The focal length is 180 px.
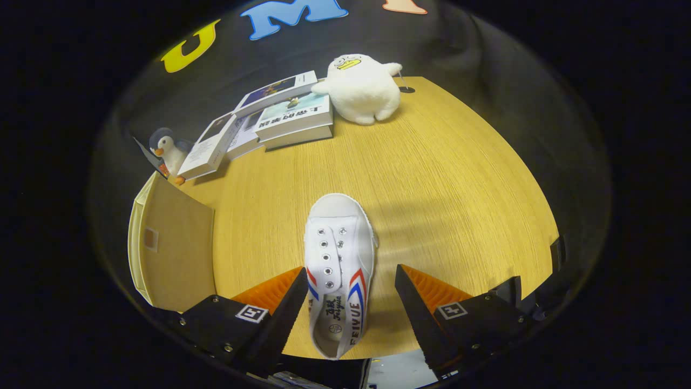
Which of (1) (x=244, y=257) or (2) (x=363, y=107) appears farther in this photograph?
(2) (x=363, y=107)

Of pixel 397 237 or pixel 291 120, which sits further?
pixel 291 120

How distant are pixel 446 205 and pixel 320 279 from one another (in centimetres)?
21.1

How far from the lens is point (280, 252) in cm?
25.2

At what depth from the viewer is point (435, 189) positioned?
0.257m

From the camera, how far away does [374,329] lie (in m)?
0.175

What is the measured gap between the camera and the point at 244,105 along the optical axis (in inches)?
13.43

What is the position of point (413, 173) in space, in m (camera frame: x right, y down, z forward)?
(0.105, -0.053, 0.276)

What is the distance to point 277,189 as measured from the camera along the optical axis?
1.014 feet

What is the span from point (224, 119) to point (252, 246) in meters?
0.486

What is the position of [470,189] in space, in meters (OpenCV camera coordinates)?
(0.199, -0.023, 0.245)

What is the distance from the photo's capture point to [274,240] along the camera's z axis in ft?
0.864

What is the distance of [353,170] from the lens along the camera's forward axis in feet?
0.980

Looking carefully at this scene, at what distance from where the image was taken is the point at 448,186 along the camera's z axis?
255 mm

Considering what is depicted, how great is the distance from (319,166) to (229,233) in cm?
23.5

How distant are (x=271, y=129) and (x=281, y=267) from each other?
0.292m

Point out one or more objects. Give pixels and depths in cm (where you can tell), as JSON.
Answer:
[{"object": "small penguin toy", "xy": [168, 152]}, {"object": "storage box", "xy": [173, 248]}, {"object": "wooden table", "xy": [442, 183], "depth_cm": 25.9}, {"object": "white canvas shoe", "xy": [339, 259], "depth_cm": 17.5}, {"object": "white plush toy", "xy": [363, 86], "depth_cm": 26.8}]

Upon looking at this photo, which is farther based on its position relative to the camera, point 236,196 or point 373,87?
point 236,196
